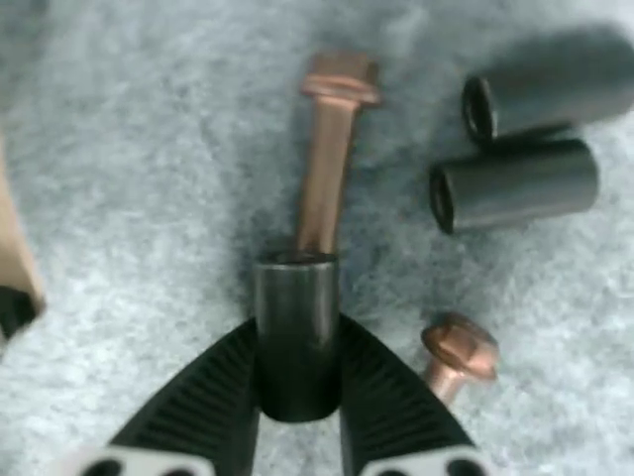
**Compute the depth of the point at 193,230 in camera coordinates. In m, please.**
0.118 meters

**how far away is the point at 7,156 from the camera in this shot
In m, please.**
0.111 meters

**Which sits closer to the camera, the black cylindrical sleeve at 295,342 or the point at 523,255, in this frame?**
the black cylindrical sleeve at 295,342

**Tell me the distance between the camera and the point at 602,355. In m, please.**
0.129 meters

**What is the depth value of the point at 388,86 (m)?**
0.110 meters

**Quick sanity check: the point at 371,275 more than 0.2 meters out from the camera?**
nope

**camera to the point at 58,252 distance pls
In m, please.**
0.118 meters

**How far from the point at 523,255 is the black cylindrical sleeve at 295,342 (m)?**
0.066 meters

